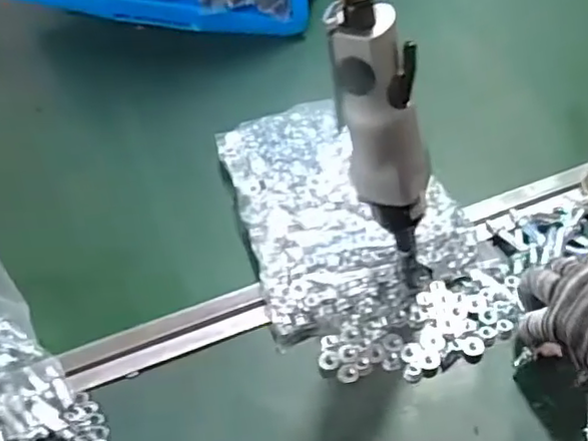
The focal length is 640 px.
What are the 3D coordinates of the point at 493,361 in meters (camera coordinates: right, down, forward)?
(0.164, 0.116, 0.499)

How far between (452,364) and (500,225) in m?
0.143

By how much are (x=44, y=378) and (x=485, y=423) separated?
35.6 cm

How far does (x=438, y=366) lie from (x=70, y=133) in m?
0.452

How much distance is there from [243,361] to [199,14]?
437 millimetres

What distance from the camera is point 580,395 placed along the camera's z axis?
46.8 centimetres

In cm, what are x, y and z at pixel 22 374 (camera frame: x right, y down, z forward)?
(-21.7, 12.6, 52.7)

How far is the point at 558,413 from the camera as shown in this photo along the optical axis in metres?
0.465

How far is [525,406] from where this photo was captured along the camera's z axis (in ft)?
1.560

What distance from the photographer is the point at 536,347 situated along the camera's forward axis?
482mm

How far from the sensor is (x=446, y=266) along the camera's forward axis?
54.1 centimetres

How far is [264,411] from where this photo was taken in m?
0.498

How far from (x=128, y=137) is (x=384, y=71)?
15.67 inches

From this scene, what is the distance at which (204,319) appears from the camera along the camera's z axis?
1.839 feet

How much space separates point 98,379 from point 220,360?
9.9 cm

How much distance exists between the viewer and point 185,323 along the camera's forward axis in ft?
1.840

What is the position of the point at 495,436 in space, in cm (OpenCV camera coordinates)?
(15.7, 16.9, 46.6)

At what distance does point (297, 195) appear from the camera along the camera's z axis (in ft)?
1.925
